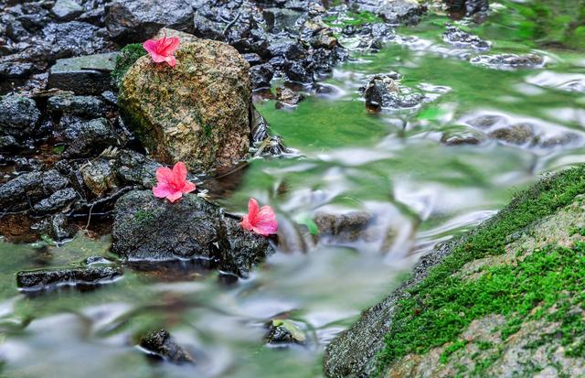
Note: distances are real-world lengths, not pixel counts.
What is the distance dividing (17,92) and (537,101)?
6.30m

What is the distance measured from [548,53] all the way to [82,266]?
737cm

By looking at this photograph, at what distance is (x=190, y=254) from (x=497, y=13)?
8.66 metres

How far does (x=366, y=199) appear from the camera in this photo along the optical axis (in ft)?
17.4

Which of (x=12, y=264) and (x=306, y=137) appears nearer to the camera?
(x=12, y=264)

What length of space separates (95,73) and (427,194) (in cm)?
399

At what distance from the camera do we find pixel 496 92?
7.38m

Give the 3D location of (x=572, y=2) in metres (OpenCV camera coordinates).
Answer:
(5.41, -3.60, 11.39)

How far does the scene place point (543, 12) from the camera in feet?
35.9

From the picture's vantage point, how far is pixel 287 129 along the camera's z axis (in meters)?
6.58

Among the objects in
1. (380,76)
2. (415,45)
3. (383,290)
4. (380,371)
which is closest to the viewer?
(380,371)

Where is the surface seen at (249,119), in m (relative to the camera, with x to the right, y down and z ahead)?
(-0.46, -0.73, 6.21)

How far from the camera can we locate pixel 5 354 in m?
3.52

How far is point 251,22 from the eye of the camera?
9.48m

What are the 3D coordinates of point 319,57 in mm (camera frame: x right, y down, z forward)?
(382, -1864, 8359)

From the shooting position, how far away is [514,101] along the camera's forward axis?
7145 mm

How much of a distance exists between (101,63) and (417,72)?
4168 millimetres

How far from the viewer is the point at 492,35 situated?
31.7 ft

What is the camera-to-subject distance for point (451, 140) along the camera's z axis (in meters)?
6.28

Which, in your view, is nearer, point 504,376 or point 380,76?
point 504,376

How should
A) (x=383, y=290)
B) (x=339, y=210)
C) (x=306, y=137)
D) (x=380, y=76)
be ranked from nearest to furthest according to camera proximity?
(x=383, y=290)
(x=339, y=210)
(x=306, y=137)
(x=380, y=76)

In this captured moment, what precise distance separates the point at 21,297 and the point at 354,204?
2708 mm

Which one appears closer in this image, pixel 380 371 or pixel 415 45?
pixel 380 371
